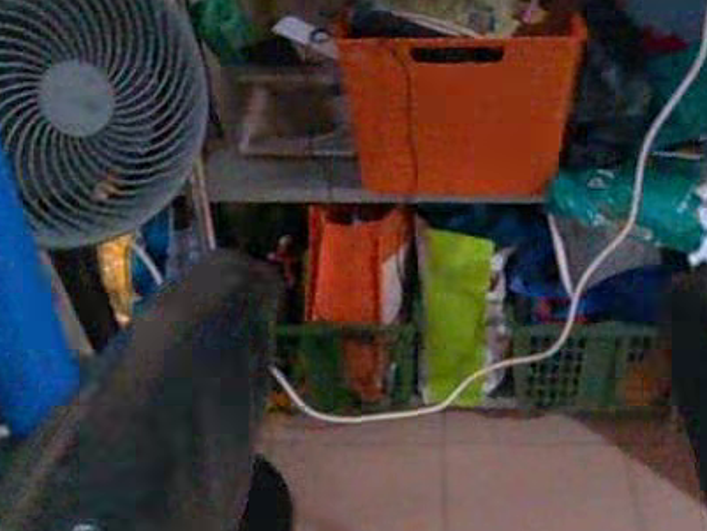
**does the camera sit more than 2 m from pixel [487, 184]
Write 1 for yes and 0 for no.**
0

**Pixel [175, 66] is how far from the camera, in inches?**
approx. 27.2 in

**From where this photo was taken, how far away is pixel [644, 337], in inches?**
approx. 38.4 in

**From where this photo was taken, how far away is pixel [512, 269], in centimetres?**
approx. 99.6 cm

